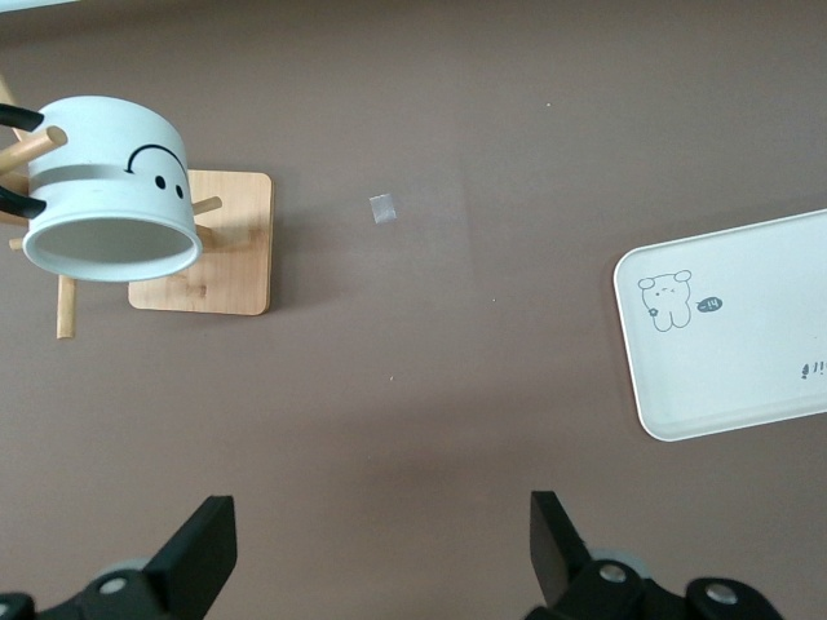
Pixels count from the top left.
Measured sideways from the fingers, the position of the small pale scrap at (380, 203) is 32mm to the left.
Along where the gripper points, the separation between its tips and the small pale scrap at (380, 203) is 413mm.
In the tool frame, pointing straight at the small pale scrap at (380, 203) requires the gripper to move up.
